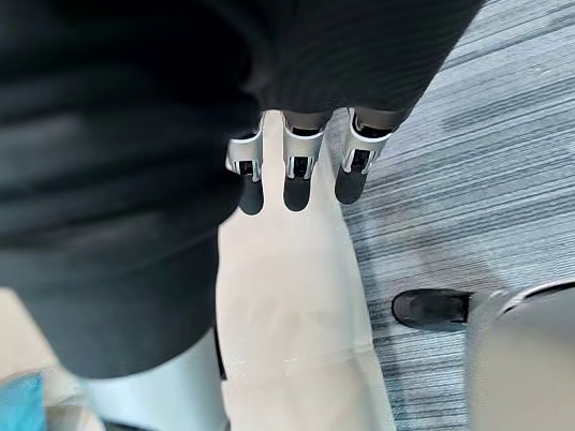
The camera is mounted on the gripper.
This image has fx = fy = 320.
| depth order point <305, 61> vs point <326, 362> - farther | point <326, 362> |
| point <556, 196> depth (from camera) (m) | 0.53 |
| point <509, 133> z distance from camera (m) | 0.57 |
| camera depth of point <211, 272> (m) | 0.07 |
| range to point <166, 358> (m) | 0.06 |
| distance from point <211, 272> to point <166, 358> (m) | 0.02 |
